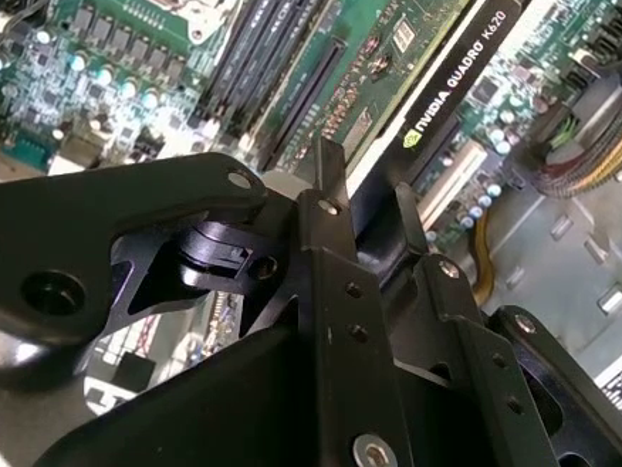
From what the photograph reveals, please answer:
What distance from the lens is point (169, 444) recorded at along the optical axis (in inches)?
2.46

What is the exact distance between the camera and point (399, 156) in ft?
0.458

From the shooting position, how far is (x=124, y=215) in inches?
3.45

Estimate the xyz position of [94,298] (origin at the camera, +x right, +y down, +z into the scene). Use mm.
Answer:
(-27, 8, 71)

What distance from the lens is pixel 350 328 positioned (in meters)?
0.084

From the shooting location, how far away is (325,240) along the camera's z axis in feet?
0.354

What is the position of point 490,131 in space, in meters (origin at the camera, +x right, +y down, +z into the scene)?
(0.106, -0.060, 0.325)

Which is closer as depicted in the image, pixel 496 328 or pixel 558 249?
pixel 496 328

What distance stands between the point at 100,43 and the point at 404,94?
222mm

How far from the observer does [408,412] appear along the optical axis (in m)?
0.083

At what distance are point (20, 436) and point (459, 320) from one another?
7.3cm

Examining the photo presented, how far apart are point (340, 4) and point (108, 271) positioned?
250mm

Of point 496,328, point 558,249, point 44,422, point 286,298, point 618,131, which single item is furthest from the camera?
point 558,249

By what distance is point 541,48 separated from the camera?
30.1 centimetres

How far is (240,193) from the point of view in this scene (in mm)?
111

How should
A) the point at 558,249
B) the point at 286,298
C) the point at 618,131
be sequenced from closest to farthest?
the point at 286,298, the point at 618,131, the point at 558,249

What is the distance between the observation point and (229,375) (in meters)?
0.075

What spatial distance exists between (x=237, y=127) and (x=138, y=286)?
0.229 metres

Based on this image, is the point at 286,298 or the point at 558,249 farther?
the point at 558,249

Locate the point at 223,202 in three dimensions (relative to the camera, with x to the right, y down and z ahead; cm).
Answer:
(-1.6, -0.6, 10.6)

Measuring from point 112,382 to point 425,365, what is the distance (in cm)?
17.0

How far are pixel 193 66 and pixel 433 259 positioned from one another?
0.220 m
